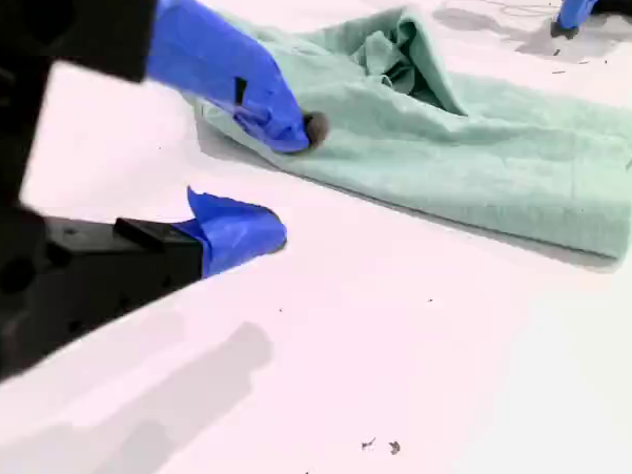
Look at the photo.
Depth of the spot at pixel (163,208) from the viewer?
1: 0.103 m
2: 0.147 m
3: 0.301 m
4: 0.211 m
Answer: 4
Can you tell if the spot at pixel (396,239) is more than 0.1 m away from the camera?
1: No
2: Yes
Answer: 2
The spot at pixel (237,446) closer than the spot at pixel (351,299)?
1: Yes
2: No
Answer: 1
